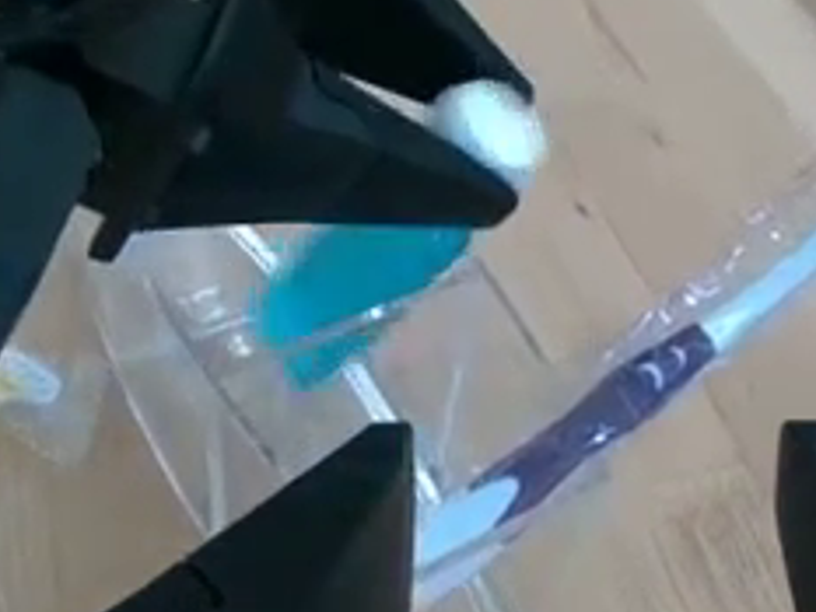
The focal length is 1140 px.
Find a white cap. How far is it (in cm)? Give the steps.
Location: (485, 120)
Endpoints: (445, 92), (544, 158)
Span in pixels = √((544 - 445)² + (158 - 92)²) = 119 px
Actual span ≈ 2.5 cm
Distance from the camera = focal length × actual span / span in pixels = 1140 × 2.5 / 119 = 23.9 cm
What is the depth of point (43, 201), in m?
0.151
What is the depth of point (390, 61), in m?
0.242
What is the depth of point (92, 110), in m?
0.173
